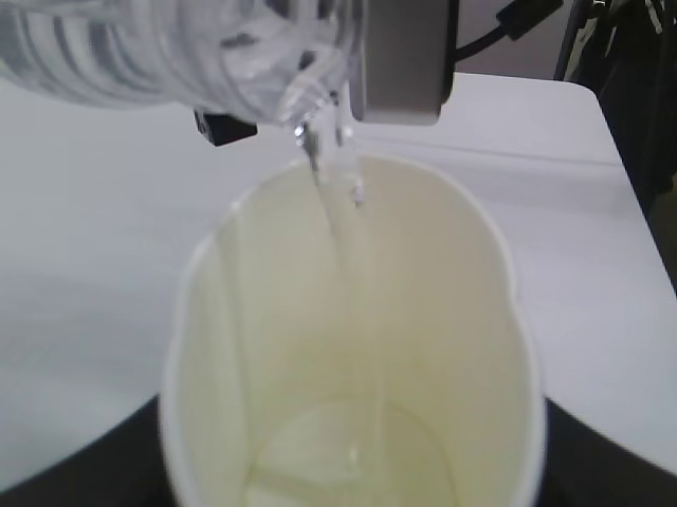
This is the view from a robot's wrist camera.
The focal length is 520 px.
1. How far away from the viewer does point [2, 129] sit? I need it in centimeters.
42.8
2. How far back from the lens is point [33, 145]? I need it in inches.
16.0
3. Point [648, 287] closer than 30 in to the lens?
Yes
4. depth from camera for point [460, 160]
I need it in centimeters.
39.8
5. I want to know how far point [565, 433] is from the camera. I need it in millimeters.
78
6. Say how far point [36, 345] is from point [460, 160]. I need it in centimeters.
30.0
